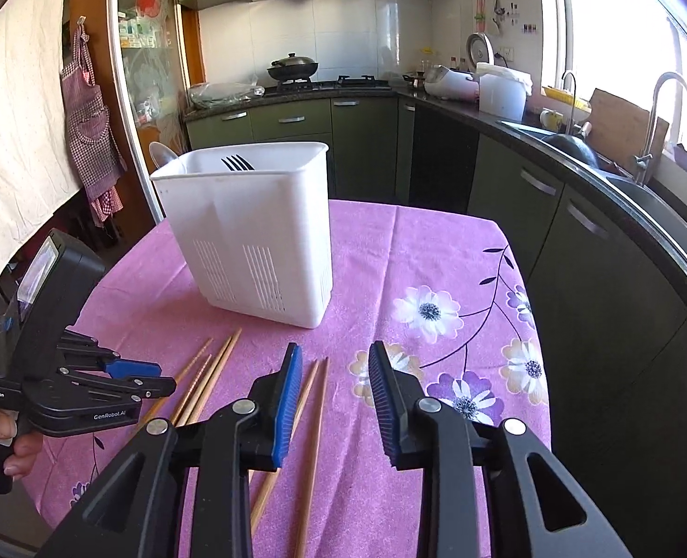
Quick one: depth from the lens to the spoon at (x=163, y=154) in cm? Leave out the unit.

20.1

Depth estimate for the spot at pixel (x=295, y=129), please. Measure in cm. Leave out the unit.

151.2

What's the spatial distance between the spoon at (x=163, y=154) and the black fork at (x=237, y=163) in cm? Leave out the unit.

7.2

